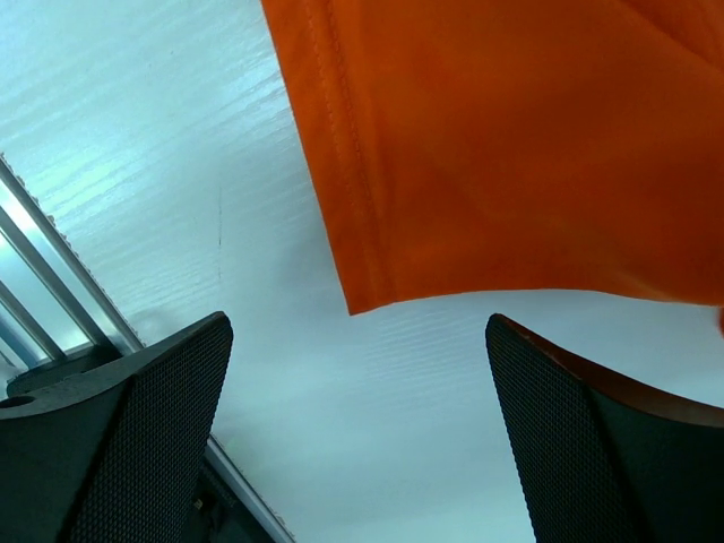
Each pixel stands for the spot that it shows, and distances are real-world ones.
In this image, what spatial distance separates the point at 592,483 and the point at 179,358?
9.3 centimetres

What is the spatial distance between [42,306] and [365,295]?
157mm

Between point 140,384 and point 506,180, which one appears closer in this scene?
point 140,384

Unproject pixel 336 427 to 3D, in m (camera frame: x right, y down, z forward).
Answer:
(-0.013, 0.077, 0.217)

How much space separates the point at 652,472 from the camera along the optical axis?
0.064 metres

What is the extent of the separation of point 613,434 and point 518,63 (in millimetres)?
104

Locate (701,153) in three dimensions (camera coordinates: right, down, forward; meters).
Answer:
(0.105, -0.037, 0.136)

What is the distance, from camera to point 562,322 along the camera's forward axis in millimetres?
172

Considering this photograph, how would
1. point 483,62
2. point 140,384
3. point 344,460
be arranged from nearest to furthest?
point 140,384 < point 483,62 < point 344,460

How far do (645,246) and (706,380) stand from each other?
0.230 ft

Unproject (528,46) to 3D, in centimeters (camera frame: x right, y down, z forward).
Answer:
(4.8, -6.4, 12.6)

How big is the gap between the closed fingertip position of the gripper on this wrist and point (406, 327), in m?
0.041

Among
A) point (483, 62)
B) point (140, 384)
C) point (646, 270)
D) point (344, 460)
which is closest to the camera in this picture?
point (140, 384)

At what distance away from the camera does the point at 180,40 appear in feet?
0.477

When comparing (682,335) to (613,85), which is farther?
(682,335)

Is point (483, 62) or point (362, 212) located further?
point (362, 212)

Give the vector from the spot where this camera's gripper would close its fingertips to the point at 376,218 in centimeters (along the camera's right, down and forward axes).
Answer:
(0.7, -3.7, 1.3)

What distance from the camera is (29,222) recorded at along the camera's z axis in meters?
0.188

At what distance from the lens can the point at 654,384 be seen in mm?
179

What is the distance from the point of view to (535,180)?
14.5cm

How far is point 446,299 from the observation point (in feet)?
0.576

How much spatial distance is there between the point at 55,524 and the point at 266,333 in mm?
129

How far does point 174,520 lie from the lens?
0.349 ft

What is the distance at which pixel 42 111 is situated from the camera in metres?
0.164

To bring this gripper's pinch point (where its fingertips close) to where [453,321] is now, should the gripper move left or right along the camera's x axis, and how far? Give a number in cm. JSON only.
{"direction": "right", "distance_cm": 3.9}

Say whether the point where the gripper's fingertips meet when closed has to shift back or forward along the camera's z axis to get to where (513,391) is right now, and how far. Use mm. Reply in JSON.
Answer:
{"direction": "back", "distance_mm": 26}

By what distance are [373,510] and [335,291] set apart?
140 mm
